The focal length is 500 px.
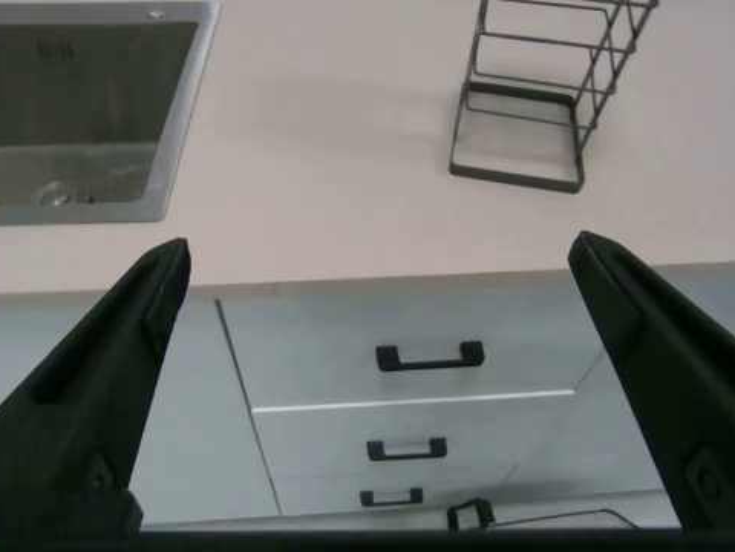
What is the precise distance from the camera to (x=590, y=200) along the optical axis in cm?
42.0

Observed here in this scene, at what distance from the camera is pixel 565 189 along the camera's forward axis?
424mm

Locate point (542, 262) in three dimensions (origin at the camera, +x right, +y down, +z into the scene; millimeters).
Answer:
(126, -9, 366)

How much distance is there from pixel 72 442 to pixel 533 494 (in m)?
0.957

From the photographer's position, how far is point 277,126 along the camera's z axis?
470mm

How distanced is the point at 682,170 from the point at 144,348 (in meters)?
0.496

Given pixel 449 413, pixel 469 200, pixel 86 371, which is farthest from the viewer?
pixel 449 413

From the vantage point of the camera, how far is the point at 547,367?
51.3 centimetres

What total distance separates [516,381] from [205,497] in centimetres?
48.0

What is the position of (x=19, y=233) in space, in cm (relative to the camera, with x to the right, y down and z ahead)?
(-25.9, -3.1, 35.9)

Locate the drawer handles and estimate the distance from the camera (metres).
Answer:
[429, 358], 0.467 metres

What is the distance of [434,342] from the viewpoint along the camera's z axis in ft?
1.474

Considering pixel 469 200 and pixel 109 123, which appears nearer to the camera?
pixel 469 200

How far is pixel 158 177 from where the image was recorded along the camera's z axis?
1.346 feet

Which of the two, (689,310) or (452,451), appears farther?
(452,451)

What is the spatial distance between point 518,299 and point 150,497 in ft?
1.925

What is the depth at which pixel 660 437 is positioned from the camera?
9.5cm

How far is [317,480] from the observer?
0.698 meters
